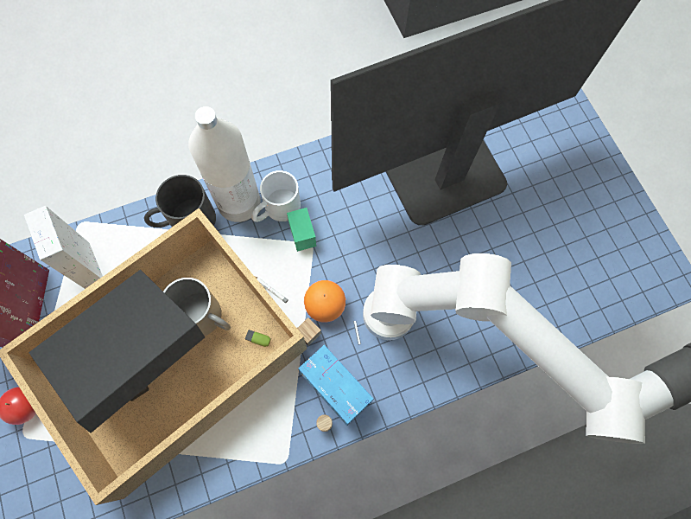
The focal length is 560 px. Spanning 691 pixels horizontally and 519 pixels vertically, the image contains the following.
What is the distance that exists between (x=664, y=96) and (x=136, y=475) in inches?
82.17

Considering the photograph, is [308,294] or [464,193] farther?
[464,193]

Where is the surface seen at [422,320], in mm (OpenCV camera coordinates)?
(147, 116, 1066)

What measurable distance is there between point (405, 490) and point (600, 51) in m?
1.219

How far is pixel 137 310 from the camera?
2.972ft

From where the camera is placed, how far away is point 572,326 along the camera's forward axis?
1.067 metres

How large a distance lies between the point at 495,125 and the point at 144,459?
0.825 metres

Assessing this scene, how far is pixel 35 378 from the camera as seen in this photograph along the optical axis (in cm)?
94.9

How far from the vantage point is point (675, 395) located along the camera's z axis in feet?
2.516

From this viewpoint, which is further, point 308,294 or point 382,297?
point 308,294

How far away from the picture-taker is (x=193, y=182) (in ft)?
3.459

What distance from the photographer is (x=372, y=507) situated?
1.572 m

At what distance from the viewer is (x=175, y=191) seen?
42.67 inches

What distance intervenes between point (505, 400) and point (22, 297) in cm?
129.7

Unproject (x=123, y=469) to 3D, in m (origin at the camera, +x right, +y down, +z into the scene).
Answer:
(-0.383, 0.362, 0.970)

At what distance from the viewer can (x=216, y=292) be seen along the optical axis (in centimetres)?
107.4

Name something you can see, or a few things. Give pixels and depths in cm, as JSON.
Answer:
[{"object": "bottle", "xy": [224, 165], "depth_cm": 90.9}, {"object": "block", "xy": [301, 229], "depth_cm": 106.5}, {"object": "monitor", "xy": [463, 101], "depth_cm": 89.7}, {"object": "plug", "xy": [257, 338], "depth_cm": 103.0}]

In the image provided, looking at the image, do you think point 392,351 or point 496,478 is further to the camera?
point 496,478
